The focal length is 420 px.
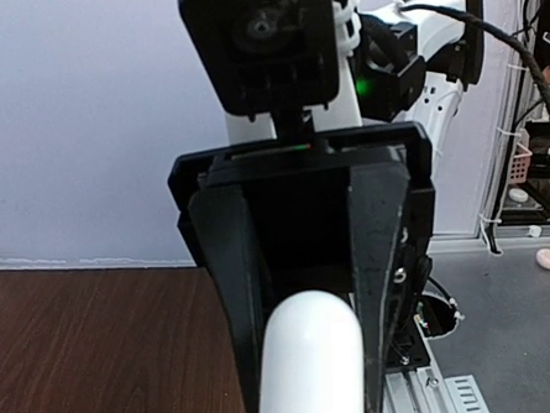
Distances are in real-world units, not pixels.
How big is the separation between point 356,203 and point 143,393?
429 millimetres

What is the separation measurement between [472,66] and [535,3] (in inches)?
9.56

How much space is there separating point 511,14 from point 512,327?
1.583ft

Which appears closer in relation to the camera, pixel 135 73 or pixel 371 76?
pixel 371 76

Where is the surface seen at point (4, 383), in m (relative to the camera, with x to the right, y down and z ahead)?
(-0.367, 0.226, 0.442)

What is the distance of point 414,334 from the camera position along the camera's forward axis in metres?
0.50

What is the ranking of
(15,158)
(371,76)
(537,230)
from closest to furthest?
(371,76), (15,158), (537,230)

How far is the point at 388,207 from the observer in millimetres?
122

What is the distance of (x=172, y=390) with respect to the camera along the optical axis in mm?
451

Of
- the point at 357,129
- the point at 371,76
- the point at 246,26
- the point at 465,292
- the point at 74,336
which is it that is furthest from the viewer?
the point at 465,292

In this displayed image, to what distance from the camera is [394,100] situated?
24.0 centimetres

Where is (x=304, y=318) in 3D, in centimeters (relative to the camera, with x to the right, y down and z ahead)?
(0.7, 2.5, 9.1)

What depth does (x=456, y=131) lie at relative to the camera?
0.65 metres

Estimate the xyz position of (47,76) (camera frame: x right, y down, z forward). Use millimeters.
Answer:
(-371, -215, 591)

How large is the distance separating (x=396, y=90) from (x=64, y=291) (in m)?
0.61

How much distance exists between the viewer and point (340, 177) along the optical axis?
0.14 m

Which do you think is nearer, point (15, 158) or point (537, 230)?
point (15, 158)

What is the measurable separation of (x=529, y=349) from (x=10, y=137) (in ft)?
2.91

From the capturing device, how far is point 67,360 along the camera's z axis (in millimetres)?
487

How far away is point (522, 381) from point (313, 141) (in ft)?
1.52

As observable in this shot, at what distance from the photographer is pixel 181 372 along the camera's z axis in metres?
0.47

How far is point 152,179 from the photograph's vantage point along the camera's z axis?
2.196 ft

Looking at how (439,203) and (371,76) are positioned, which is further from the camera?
(439,203)
